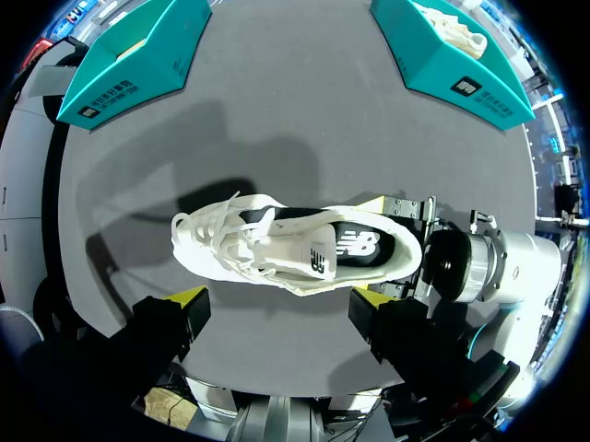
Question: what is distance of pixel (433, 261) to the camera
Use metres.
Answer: 0.164 metres.

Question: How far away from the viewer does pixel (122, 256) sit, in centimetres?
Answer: 28.8 centimetres.

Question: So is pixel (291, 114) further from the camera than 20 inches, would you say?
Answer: Nope.

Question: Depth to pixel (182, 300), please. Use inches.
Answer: 3.0 inches.

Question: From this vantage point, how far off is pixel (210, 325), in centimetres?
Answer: 28.2 centimetres.

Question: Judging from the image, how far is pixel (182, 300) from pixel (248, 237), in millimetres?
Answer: 127 millimetres.

